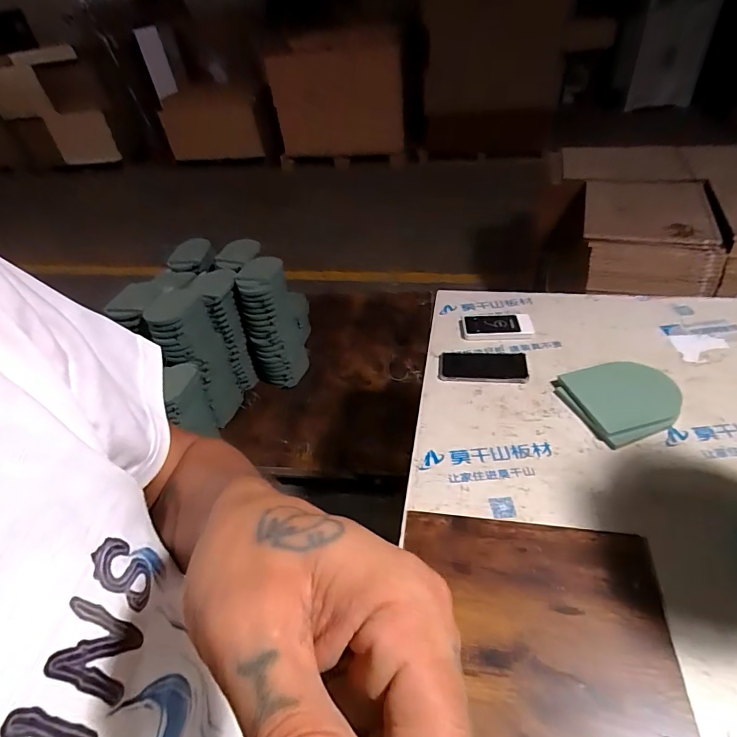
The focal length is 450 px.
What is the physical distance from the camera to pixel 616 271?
4.532ft

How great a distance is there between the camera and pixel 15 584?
0.526ft

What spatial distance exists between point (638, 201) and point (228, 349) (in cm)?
148.1

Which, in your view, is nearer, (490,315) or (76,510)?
(76,510)

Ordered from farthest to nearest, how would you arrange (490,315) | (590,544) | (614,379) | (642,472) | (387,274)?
(387,274) > (490,315) > (614,379) > (642,472) > (590,544)

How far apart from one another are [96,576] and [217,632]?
0.382 feet

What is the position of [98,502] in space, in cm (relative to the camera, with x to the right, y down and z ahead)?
(-12.6, 6.3, 20.5)

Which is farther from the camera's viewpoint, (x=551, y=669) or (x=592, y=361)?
(x=592, y=361)

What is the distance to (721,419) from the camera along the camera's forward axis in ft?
2.452

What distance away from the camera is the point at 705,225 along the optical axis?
124.0cm

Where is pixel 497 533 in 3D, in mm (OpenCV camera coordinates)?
(186, 238, 644)

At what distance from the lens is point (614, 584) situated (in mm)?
575

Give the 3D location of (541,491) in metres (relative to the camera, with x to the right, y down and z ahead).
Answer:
(0.266, 0.191, 0.689)

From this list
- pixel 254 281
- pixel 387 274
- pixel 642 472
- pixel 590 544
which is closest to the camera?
pixel 590 544

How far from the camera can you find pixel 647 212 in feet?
4.206

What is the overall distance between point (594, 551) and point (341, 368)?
4.705 ft

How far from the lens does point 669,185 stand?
1.319 m

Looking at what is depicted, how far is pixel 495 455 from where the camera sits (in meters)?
0.748

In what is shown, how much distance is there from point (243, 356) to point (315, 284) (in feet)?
3.002

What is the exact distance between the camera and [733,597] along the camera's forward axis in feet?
1.815

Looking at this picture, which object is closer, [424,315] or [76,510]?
[76,510]

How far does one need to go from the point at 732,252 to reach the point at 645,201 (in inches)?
10.69

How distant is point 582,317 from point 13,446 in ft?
3.339
